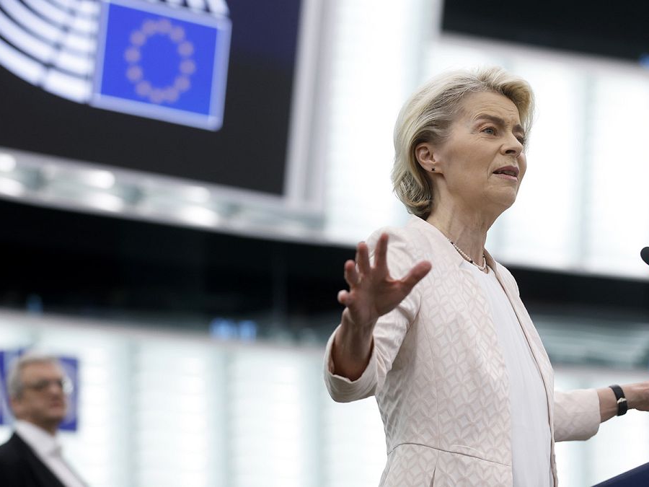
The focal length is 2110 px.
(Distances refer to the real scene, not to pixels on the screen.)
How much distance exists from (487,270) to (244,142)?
7328 mm

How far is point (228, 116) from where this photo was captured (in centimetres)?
1077

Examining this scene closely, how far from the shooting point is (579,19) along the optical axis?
1489 centimetres

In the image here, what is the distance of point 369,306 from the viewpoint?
2639 mm

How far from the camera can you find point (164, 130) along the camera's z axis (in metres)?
10.5

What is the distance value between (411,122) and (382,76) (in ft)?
30.6

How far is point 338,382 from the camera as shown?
109 inches

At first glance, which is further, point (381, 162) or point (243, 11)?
point (381, 162)

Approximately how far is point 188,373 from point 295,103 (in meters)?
1.53

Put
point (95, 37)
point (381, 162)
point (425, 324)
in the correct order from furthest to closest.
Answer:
point (381, 162) → point (95, 37) → point (425, 324)

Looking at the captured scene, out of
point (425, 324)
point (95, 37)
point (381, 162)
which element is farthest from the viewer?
point (381, 162)

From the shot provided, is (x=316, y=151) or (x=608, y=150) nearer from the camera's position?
(x=316, y=151)

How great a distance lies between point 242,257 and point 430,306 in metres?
10.9

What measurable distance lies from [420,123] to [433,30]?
30.7 ft

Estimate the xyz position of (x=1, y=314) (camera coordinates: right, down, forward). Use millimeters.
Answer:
(-1526, 333, 9982)

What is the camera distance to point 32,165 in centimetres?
979

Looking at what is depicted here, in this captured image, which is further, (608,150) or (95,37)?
(608,150)

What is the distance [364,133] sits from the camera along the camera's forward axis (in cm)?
1283

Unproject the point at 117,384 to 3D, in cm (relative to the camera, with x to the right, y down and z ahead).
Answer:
(-103, 71, 1057)

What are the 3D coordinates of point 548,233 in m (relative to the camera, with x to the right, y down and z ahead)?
(1.43, -0.06, 13.45)

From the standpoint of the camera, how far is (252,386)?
11.3m

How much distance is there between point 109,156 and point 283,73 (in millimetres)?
1319

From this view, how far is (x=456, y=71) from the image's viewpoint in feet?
11.9
